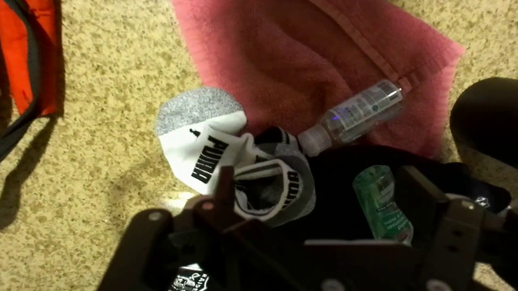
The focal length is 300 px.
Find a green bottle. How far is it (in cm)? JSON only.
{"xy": [373, 183], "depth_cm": 26.8}
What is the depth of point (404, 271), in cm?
8.4
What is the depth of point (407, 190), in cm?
14.7
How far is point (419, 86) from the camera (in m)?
0.282
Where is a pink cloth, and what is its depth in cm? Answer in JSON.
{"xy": [292, 53], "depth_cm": 25.9}
